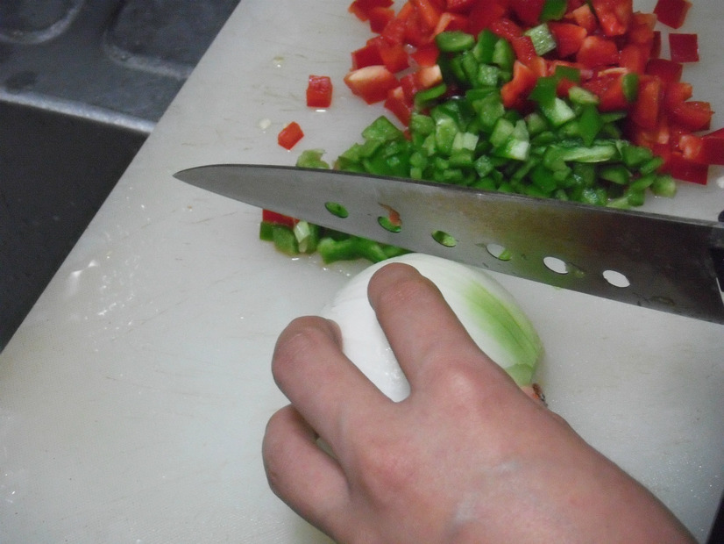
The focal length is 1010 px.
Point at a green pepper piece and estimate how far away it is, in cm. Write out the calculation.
Position in the image: (454, 41)
Endpoints: (435, 41), (474, 41)
Size in pixels = 474 - 435 = 39 px
Actual size ~ 1.5 cm
Distance = focal length * actual size / size in pixels = 1010 * 1.5 / 39 = 38.8 cm
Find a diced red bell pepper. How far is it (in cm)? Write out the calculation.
Position in the image: (371, 82)
Endpoints: (344, 82), (399, 83)
Size in pixels = sqrt((399 - 344)**2 + (83 - 82)**2) = 55 px
Actual size ~ 2.1 cm
Distance = focal length * actual size / size in pixels = 1010 * 2.1 / 55 = 38.6 cm
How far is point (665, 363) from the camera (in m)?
0.335
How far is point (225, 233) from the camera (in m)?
0.381
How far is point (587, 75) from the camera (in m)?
0.372
